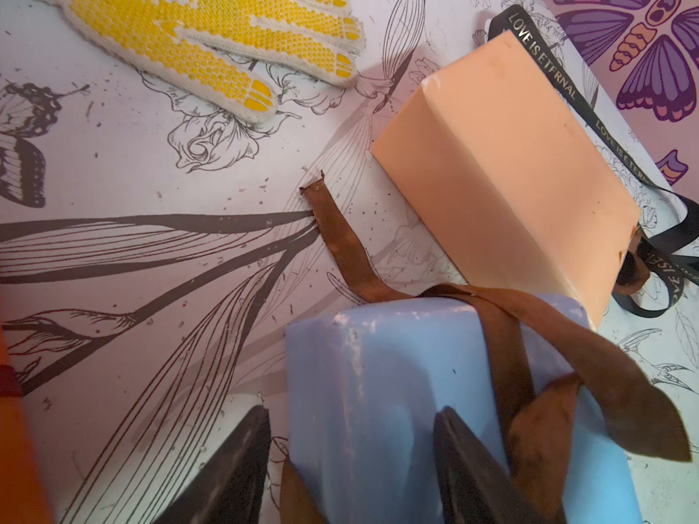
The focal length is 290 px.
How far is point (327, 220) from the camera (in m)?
0.189
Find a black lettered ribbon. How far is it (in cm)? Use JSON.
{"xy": [698, 270], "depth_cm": 34.1}
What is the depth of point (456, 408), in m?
0.101
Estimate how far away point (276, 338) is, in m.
0.160
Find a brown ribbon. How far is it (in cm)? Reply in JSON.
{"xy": [605, 361], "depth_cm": 10.3}
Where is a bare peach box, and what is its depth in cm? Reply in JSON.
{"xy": [488, 155], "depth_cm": 17.0}
